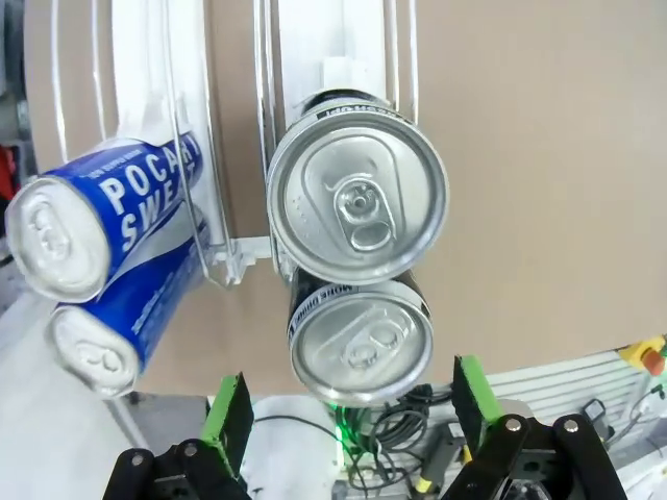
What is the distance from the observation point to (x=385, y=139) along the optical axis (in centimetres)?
10.4

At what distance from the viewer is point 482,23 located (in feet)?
0.682

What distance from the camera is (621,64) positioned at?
8.43 inches

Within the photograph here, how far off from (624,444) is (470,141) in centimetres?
100.6

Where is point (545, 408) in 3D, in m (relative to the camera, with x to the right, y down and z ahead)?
(0.392, 0.283, 0.588)

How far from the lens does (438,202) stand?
0.113 meters

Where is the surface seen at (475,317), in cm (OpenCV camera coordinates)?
(12.3, 5.3, 31.2)

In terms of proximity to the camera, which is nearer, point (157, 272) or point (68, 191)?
point (68, 191)

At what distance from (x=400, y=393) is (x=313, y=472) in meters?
0.397

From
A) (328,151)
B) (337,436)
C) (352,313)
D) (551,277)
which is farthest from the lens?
(337,436)

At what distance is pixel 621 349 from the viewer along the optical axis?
1.651 feet

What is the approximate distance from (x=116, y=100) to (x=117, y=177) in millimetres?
133

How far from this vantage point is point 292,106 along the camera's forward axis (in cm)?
22.5

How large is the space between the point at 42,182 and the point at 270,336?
0.232m

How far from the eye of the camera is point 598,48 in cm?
21.0

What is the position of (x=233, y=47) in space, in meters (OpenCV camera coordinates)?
(-0.064, -0.133, 0.210)

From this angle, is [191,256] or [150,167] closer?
[150,167]

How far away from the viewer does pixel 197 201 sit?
0.245 metres

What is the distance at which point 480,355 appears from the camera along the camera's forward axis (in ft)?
1.095

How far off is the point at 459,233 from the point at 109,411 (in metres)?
1.875

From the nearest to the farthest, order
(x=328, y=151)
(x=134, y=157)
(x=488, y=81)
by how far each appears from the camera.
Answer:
1. (x=328, y=151)
2. (x=134, y=157)
3. (x=488, y=81)

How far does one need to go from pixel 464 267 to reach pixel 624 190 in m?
0.171

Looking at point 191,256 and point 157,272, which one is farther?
point 191,256
